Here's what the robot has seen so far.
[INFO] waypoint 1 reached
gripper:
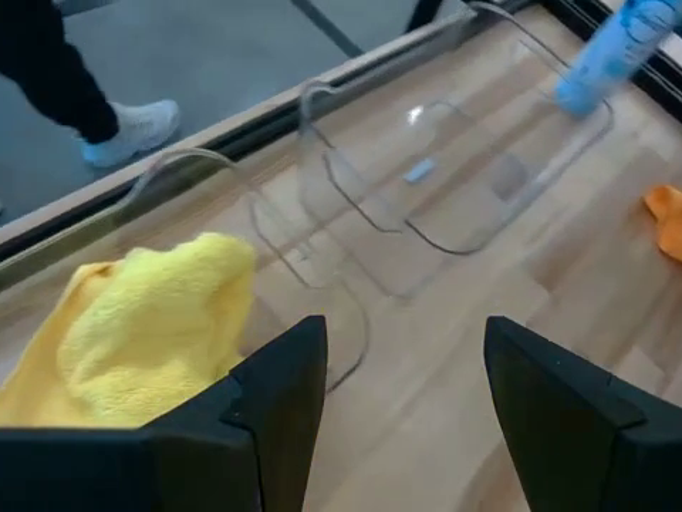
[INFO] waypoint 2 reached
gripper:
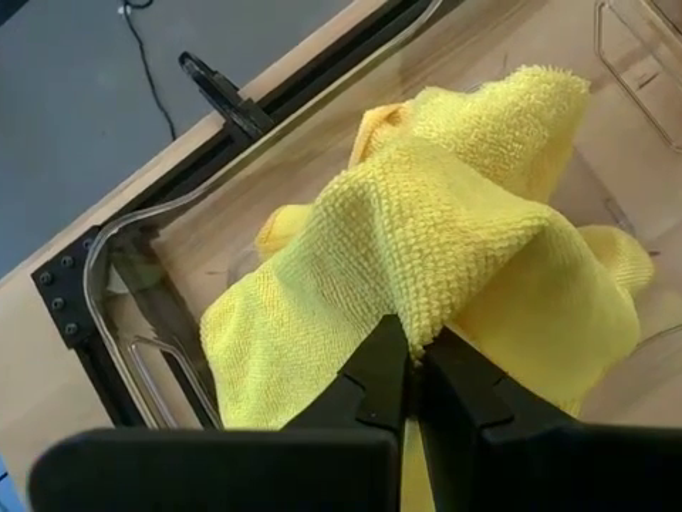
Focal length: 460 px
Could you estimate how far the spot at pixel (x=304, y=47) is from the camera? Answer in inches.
12.0in.

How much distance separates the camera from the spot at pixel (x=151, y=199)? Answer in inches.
12.5in.

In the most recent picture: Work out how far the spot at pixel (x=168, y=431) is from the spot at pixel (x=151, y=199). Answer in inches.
12.1in.

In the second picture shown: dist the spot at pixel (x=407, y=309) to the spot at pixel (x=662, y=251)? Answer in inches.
8.8in.

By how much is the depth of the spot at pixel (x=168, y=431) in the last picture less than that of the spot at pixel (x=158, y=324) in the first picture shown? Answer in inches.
9.2in.

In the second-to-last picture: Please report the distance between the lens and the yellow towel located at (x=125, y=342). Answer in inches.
10.5in.

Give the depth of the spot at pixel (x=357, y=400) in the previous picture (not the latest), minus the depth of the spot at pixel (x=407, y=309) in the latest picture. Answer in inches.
9.6in.

